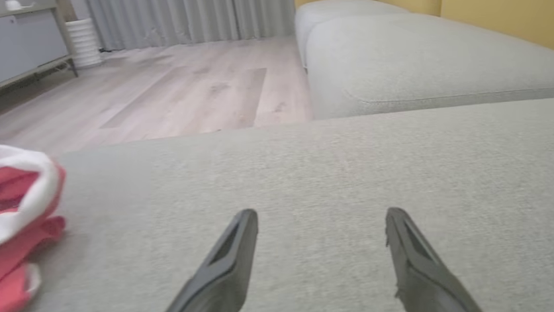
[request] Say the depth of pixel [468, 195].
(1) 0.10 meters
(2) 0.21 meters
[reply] (2)
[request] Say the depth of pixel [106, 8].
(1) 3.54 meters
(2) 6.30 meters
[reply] (1)
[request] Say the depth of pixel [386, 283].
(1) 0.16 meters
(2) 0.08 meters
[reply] (1)
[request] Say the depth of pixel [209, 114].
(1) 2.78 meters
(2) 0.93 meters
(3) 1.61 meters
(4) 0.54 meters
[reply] (3)
